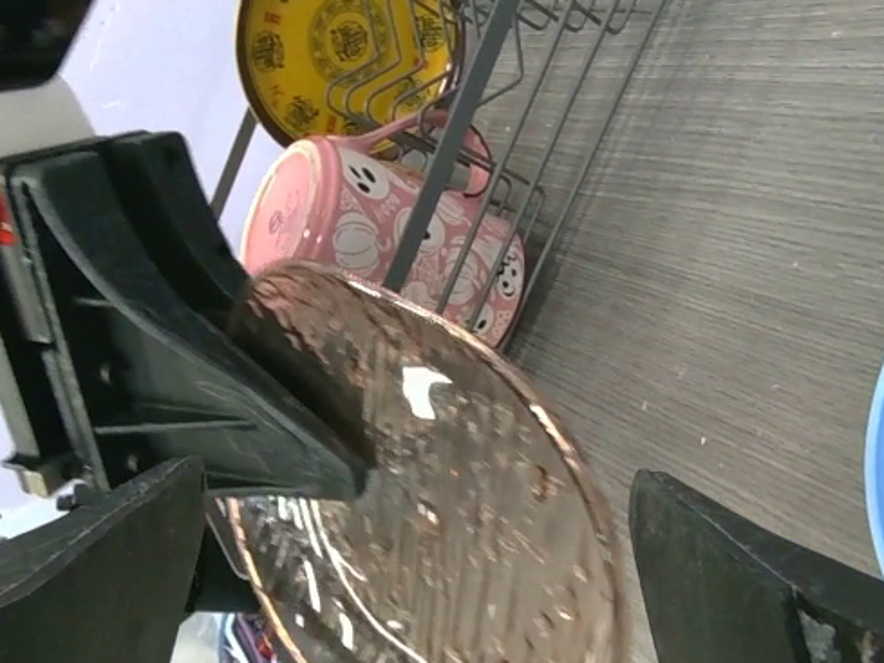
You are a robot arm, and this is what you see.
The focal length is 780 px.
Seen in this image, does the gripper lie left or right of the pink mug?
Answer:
Right.
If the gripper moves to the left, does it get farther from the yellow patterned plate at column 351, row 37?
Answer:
No.
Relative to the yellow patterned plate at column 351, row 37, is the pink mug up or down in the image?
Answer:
Down.
